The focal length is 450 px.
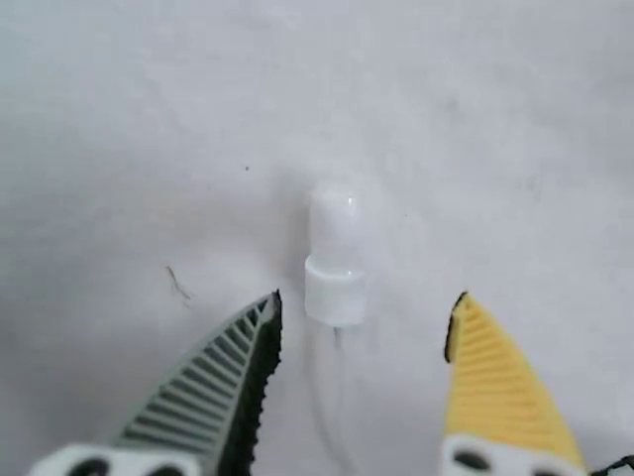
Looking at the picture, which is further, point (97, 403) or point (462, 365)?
point (97, 403)

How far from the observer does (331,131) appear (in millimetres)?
145

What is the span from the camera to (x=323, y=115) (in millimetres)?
142

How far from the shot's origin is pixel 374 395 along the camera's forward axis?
0.644 ft

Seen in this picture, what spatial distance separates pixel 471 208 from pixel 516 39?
0.06m

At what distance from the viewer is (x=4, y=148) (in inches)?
5.44

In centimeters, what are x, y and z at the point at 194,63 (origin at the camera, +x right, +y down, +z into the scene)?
(-3.7, -5.2, 13.3)

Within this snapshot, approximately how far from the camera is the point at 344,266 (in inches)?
6.44

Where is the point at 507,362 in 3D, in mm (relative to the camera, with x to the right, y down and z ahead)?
(41, 27, 98)

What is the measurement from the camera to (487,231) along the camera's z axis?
0.545ft

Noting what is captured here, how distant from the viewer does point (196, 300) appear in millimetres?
167

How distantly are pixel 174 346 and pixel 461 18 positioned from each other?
0.15 metres

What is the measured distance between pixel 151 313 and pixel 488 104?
14.0cm

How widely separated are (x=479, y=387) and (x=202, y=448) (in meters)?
0.06

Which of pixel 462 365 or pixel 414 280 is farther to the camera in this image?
pixel 414 280

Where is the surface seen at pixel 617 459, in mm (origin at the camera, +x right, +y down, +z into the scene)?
(157, 115, 232)

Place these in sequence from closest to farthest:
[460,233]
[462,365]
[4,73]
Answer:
[462,365] < [4,73] < [460,233]

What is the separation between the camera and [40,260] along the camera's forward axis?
0.15 m

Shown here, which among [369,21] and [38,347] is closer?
[369,21]

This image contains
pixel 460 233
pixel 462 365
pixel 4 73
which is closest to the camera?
pixel 462 365

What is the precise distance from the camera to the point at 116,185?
0.480 ft

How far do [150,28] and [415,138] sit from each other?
87mm

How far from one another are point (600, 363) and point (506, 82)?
0.14 meters
